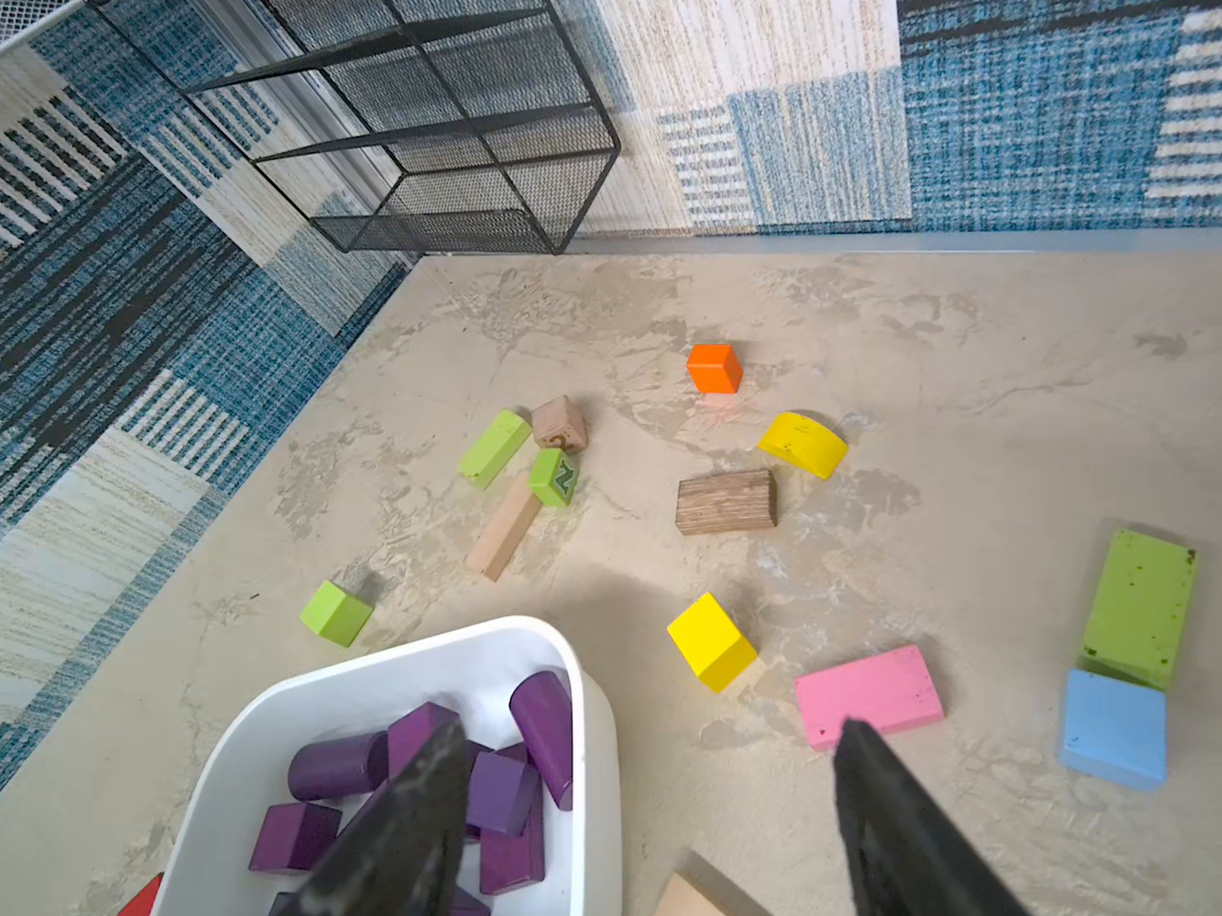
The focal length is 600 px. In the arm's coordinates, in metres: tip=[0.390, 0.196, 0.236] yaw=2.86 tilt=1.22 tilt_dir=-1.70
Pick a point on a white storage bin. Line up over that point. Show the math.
White storage bin: at (459, 669)
Spot straight below the gripper: (862, 909)
Offset right in the image ≈ -0.201 m
Offset up in the image ≈ 0.106 m
Image right, in the arm's axes = (cos(yaw), sin(yaw)) = (cos(2.86), sin(2.86)) = (-0.961, 0.278)
Image up, in the arm's axes = (-sin(yaw), cos(yaw)) = (-0.278, -0.961)
Move = offset right × image right + offset up × image up = -0.201 × (-0.961, 0.278) + 0.106 × (-0.278, -0.961) = (0.164, -0.158) m
Goal = tip + move = (0.390, 0.196) + (0.164, -0.158) = (0.554, 0.038) m
Length of the move = √(0.164² + (-0.158)²) = 0.228 m
Lined up already (within 0.02 m)? 0.228 ≥ 0.02, so no
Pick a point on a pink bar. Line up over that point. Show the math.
Pink bar: at (878, 691)
Spot straight below the gripper: (862, 909)
Offset right in the image ≈ 0.026 m
Offset up in the image ≈ 0.073 m
Image right, in the arm's axes = (cos(yaw), sin(yaw)) = (cos(2.86), sin(2.86)) = (-0.961, 0.278)
Image up, in the arm's axes = (-sin(yaw), cos(yaw)) = (-0.278, -0.961)
Move = offset right × image right + offset up × image up = 0.026 × (-0.961, 0.278) + 0.073 × (-0.278, -0.961) = (-0.045, -0.063) m
Goal = tip + move = (0.390, 0.196) + (-0.045, -0.063) = (0.345, 0.133) m
Length of the move = √((-0.045)² + (-0.063)²) = 0.077 m
Lined up already (within 0.02 m)? 0.077 ≥ 0.02, so no
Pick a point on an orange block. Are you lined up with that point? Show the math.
Orange block: at (712, 363)
Spot straight below the gripper: (862, 909)
Offset right in the image ≈ -0.034 m
Offset up in the image ≈ 0.281 m
Image right, in the arm's axes = (cos(yaw), sin(yaw)) = (cos(2.86), sin(2.86)) = (-0.961, 0.278)
Image up, in the arm's axes = (-sin(yaw), cos(yaw)) = (-0.278, -0.961)
Move = offset right × image right + offset up × image up = -0.034 × (-0.961, 0.278) + 0.281 × (-0.278, -0.961) = (-0.045, -0.279) m
Goal = tip + move = (0.390, 0.196) + (-0.045, -0.279) = (0.345, -0.083) m
Length of the move = √((-0.045)² + (-0.279)²) = 0.283 m
Lined up (within 0.02 m)? 0.283 ≥ 0.02, so no
